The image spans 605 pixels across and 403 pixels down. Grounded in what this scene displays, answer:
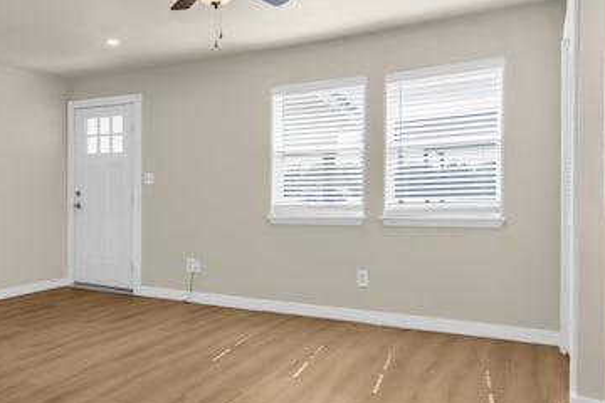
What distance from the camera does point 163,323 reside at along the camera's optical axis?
4193 mm

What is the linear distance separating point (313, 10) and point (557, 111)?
1898 mm

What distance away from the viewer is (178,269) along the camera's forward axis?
5.13m

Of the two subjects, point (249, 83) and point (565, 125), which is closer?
point (565, 125)

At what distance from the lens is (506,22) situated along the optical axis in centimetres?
385

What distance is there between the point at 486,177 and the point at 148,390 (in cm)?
287

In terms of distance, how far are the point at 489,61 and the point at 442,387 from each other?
2390mm

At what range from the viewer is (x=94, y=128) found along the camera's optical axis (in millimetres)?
5548

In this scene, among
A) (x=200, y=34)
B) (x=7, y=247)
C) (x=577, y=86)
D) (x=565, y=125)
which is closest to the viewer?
(x=577, y=86)

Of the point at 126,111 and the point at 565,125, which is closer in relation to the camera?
the point at 565,125

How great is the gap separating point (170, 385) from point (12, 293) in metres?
3.23

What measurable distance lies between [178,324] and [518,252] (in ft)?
8.97

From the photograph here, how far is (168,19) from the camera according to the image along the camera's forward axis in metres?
3.74

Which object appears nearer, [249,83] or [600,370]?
[600,370]

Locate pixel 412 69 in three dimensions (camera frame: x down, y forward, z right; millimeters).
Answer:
(-1089, 4142, 882)

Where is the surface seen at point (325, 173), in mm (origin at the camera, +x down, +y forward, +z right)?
(-259, 4542, 186)

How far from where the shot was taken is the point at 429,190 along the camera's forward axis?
4154 mm

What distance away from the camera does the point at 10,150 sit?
5029 millimetres

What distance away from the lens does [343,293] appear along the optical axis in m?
4.45

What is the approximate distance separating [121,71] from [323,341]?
366 cm

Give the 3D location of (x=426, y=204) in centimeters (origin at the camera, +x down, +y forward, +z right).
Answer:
(1, 416, 98)

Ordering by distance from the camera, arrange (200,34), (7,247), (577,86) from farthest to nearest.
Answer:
1. (7,247)
2. (200,34)
3. (577,86)

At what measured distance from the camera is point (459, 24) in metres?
3.98
